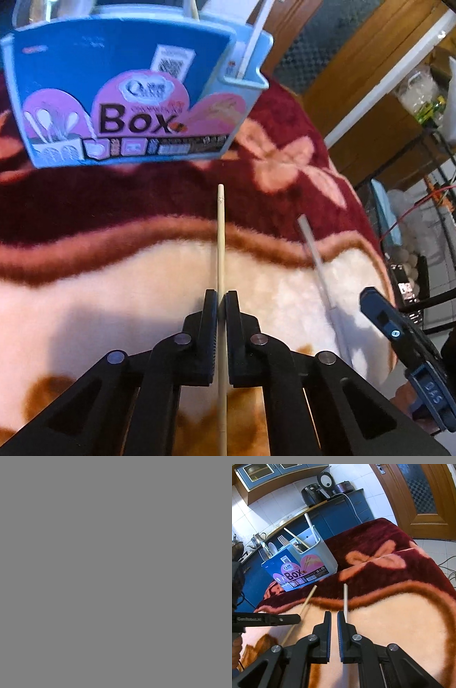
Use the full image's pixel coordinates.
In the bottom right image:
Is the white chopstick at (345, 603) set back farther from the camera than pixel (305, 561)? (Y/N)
N
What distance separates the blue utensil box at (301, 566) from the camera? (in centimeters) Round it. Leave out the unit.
27
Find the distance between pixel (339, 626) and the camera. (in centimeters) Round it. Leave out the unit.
9
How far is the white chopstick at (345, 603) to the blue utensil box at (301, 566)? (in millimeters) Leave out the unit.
146
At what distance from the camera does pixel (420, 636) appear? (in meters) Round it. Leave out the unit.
0.10
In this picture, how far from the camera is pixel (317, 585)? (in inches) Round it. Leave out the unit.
11
